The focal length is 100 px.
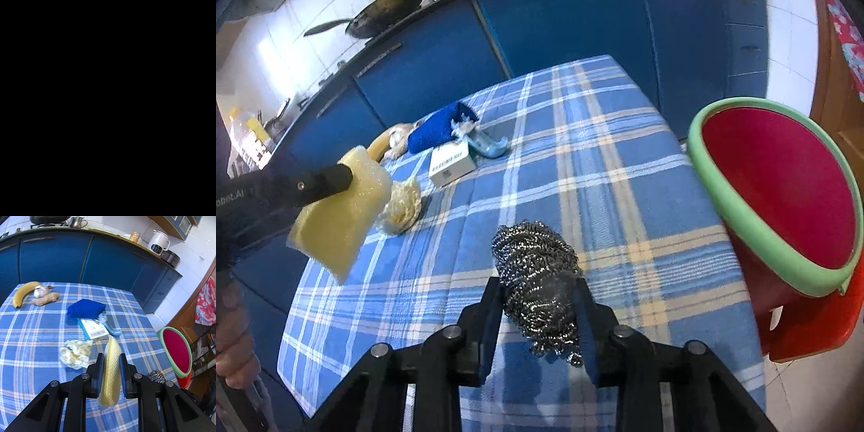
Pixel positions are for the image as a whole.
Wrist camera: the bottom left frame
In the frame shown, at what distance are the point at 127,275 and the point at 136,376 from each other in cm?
78.6

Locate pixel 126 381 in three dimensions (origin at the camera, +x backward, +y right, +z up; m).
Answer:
(-0.067, 0.014, -0.043)

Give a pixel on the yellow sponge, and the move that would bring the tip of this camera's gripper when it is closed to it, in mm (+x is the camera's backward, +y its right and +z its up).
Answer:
(111, 370), offset (31, -3, -6)

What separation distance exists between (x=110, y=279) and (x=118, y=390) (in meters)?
0.71

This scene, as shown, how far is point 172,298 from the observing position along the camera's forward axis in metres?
1.22

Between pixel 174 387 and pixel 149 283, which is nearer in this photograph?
pixel 174 387

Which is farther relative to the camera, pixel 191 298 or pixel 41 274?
pixel 191 298

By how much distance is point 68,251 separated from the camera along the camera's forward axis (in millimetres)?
409

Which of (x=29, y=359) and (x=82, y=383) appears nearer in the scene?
(x=82, y=383)

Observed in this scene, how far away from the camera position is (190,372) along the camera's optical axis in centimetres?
33.6

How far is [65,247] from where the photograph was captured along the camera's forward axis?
0.38m

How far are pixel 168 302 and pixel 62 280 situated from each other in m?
1.38

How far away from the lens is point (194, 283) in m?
0.88

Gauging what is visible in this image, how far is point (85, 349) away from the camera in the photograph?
0.585 feet

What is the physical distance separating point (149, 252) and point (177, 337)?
2.104 ft

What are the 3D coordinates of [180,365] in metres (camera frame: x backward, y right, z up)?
(-0.400, 0.374, -0.210)

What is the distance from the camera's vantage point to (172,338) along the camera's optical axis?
17.96 inches

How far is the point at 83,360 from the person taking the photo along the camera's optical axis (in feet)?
0.53
